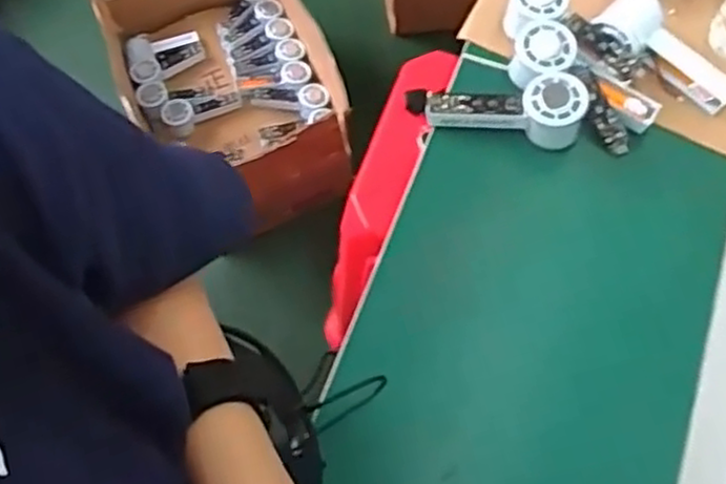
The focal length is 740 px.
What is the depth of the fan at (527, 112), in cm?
72.3
